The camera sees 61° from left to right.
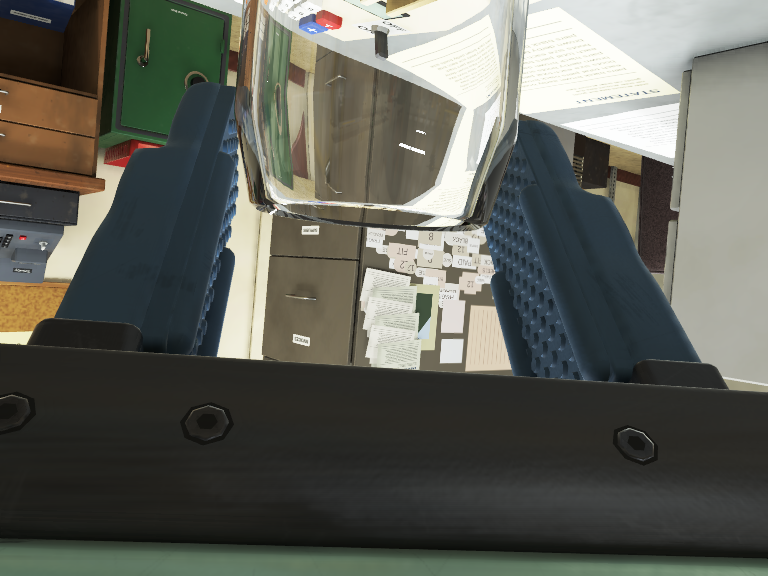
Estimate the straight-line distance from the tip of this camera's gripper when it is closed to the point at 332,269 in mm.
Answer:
1572

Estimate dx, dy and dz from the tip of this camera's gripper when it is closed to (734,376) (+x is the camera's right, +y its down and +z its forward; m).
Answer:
(0.324, 0.111, 0.443)

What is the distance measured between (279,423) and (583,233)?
0.233 feet

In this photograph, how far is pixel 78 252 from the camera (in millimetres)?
2643

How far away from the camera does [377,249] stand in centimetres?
166.2

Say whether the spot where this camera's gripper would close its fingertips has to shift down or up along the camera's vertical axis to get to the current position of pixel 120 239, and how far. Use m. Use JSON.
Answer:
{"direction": "down", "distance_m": 0.023}

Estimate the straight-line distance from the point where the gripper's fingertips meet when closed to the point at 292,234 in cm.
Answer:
176.4

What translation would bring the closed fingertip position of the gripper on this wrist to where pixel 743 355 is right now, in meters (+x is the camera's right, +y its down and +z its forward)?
(0.329, 0.091, 0.438)

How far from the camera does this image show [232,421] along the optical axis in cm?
6.2

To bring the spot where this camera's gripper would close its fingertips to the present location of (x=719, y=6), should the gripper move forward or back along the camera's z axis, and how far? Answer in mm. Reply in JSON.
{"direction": "forward", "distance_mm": 378}

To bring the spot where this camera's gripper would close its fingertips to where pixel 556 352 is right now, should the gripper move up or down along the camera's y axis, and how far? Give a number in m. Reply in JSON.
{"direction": "down", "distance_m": 0.041}

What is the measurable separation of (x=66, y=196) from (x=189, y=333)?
2.307 metres

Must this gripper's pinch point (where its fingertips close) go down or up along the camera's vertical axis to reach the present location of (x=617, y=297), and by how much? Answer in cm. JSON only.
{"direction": "down", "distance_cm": 3.2}

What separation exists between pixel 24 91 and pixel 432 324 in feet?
4.637

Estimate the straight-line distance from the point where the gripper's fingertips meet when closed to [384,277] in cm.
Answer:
152.3

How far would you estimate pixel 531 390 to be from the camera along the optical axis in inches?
2.78

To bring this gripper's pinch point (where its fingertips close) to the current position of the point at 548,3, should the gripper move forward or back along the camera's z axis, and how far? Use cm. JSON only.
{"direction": "forward", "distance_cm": 39.9}

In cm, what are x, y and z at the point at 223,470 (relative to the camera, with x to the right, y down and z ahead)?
(-1.4, 1.6, 5.8)

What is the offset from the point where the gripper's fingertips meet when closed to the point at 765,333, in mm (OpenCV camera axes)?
(341, 71, 424)

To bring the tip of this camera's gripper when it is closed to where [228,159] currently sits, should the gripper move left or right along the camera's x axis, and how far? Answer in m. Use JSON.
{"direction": "left", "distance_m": 0.025}
